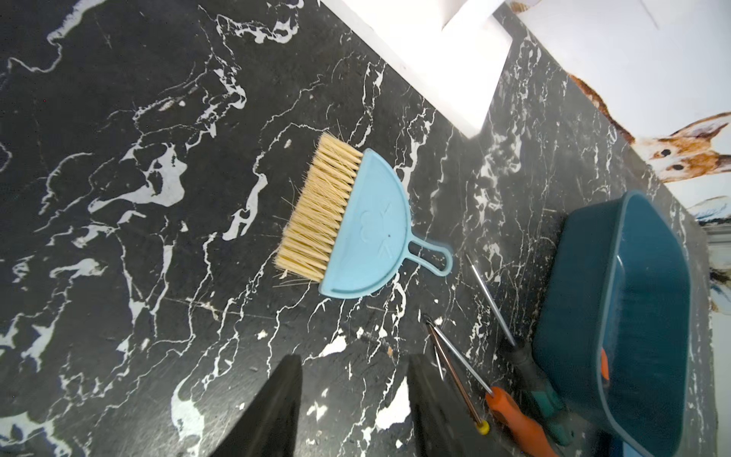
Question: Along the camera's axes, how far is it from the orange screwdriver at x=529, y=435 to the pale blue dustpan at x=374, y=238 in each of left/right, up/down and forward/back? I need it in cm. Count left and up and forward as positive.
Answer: +14.5, +17.1, -1.7

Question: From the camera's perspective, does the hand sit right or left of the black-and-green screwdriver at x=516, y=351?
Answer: left

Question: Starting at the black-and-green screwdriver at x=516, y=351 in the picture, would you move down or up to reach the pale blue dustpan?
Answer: up

